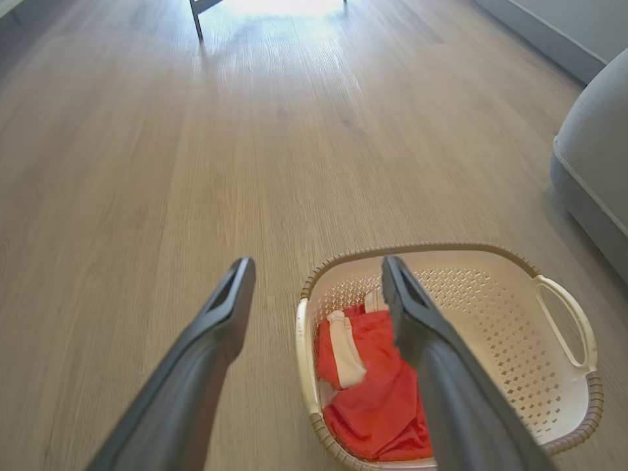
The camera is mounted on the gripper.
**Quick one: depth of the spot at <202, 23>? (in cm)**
121.7 centimeters

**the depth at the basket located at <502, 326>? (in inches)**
16.9 inches

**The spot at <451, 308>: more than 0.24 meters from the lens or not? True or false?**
true

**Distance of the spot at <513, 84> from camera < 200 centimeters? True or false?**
true

